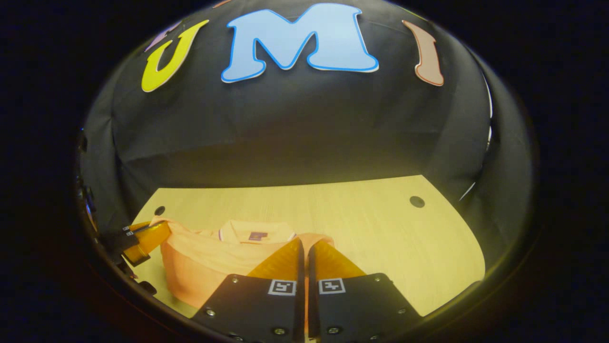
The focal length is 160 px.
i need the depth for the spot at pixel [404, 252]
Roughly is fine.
24 centimetres
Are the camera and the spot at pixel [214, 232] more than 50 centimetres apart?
nope
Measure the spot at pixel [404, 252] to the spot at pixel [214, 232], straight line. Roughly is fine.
43 centimetres
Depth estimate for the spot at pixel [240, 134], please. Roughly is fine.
33 centimetres
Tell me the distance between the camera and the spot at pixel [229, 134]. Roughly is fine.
33 centimetres
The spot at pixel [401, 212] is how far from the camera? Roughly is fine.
34 centimetres
